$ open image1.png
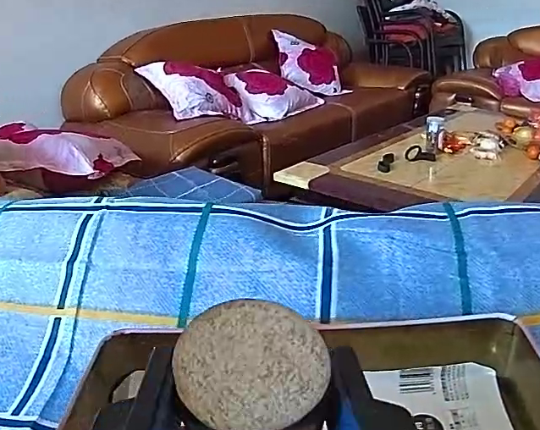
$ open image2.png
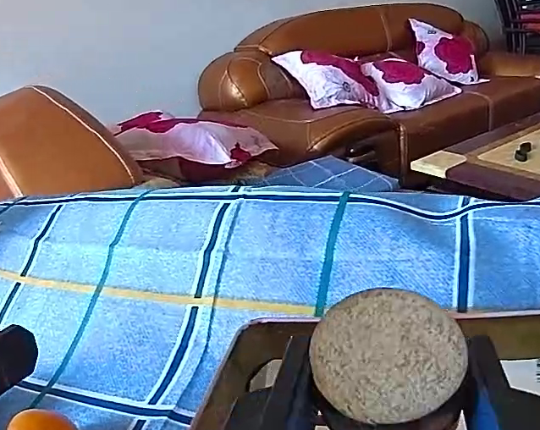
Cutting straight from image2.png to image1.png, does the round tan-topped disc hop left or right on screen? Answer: Left.
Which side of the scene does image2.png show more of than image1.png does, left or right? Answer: Left.
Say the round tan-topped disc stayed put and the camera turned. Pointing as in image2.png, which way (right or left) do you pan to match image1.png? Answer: Right.
